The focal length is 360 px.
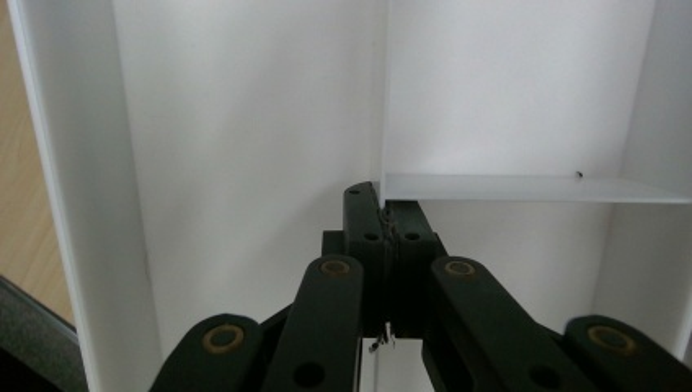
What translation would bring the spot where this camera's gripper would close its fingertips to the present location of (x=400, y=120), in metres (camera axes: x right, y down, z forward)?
(0.014, -0.040, 0.040)

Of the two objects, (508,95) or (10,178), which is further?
(10,178)

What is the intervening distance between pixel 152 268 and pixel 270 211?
0.219 ft

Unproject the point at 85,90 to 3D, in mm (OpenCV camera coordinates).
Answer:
(-92, -37, 125)

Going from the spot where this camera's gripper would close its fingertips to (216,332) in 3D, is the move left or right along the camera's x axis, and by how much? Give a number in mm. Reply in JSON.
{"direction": "left", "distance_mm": 31}

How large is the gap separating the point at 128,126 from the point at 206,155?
3.7cm

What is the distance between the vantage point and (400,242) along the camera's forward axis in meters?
0.08

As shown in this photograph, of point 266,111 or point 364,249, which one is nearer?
point 364,249

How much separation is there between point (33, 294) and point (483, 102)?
399mm

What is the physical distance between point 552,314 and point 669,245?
6.5 centimetres

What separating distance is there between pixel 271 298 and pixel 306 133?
8.6 centimetres

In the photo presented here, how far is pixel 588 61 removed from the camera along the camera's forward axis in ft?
0.48

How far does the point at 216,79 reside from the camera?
0.15 metres

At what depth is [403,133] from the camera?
6.16 inches

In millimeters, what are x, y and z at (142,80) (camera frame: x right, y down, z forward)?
(-90, -51, 156)

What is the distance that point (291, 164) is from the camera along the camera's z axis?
0.16 metres

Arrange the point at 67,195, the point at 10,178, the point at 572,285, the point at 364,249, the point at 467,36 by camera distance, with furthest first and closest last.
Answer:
the point at 10,178
the point at 572,285
the point at 467,36
the point at 67,195
the point at 364,249

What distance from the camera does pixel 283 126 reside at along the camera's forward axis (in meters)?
0.16

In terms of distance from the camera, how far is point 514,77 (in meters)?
0.15

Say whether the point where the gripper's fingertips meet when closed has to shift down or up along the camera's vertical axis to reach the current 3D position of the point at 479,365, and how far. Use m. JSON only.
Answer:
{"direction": "down", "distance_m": 0.018}

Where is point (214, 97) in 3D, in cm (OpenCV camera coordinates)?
(-5.9, -4.4, 15.7)

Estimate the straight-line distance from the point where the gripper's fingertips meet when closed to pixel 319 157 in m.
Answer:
0.06

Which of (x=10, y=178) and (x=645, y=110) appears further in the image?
(x=10, y=178)

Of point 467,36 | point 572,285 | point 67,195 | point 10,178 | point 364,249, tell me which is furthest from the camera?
point 10,178

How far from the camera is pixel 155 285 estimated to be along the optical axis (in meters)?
0.18

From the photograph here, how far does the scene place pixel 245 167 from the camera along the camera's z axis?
0.543 feet

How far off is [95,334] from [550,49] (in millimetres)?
209
